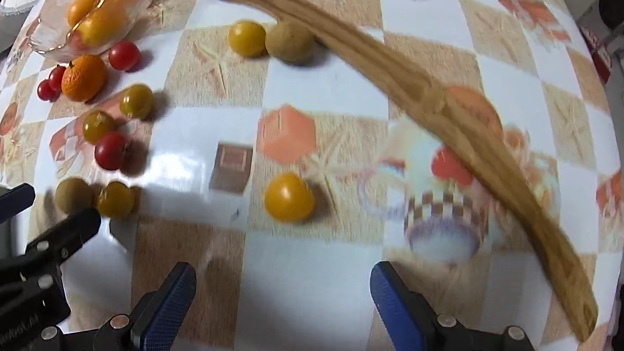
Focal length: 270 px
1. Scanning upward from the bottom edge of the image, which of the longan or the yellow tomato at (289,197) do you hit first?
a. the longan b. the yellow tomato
b. the yellow tomato
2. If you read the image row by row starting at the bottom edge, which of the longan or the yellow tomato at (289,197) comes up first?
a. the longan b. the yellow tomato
b. the yellow tomato
